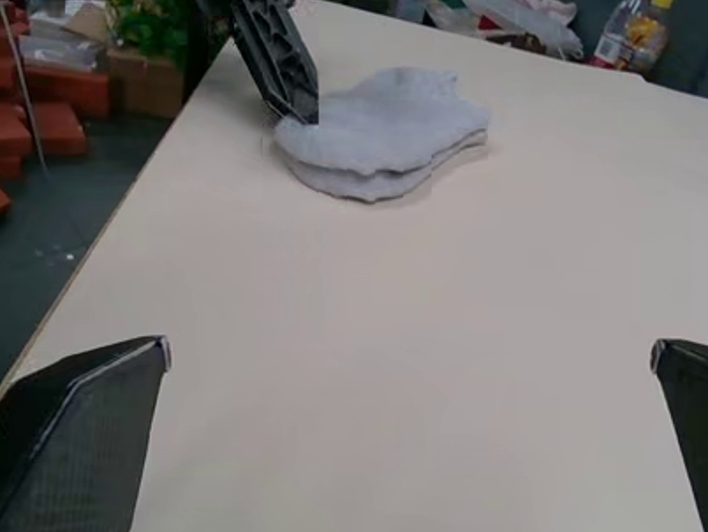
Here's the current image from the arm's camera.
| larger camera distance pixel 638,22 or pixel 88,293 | Pixel 638,22. |
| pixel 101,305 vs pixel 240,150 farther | Pixel 240,150. |
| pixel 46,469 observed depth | 65 mm. |
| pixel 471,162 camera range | 396 mm. |
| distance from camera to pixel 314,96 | 374 mm. |
